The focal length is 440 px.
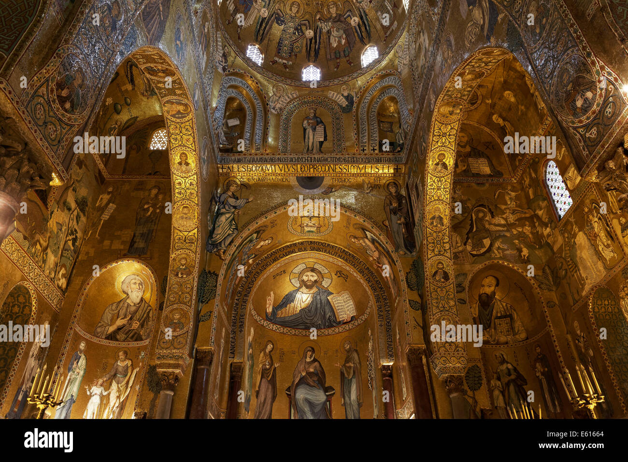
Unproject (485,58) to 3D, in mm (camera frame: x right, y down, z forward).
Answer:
(3230, -3249, 8344)

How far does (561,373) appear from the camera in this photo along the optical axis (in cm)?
1090

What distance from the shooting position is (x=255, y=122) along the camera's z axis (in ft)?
45.6

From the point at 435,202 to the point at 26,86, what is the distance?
8.87m

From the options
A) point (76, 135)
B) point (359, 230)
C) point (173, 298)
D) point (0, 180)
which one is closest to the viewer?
point (0, 180)

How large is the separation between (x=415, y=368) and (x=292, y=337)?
4.45 metres

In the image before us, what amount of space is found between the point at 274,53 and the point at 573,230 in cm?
1067

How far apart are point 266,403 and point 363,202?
250 inches

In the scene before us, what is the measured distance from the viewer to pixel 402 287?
1130cm

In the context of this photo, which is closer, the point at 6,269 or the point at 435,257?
the point at 6,269

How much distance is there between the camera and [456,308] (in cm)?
1052

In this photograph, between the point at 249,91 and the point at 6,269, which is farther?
the point at 249,91

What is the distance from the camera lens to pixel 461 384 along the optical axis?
9789 mm

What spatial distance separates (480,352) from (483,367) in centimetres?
48

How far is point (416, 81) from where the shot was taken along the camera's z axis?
11812mm

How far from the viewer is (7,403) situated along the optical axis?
893 centimetres

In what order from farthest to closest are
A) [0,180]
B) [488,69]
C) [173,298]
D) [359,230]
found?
1. [359,230]
2. [173,298]
3. [488,69]
4. [0,180]

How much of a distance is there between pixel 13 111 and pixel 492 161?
13.1 metres

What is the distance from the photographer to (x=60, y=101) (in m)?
4.75

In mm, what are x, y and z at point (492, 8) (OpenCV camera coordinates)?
(2811, -3513, 6984)

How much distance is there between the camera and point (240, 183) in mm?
13070

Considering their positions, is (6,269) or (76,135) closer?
(76,135)

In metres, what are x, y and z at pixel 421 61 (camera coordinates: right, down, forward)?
(2.77, -4.34, 11.34)
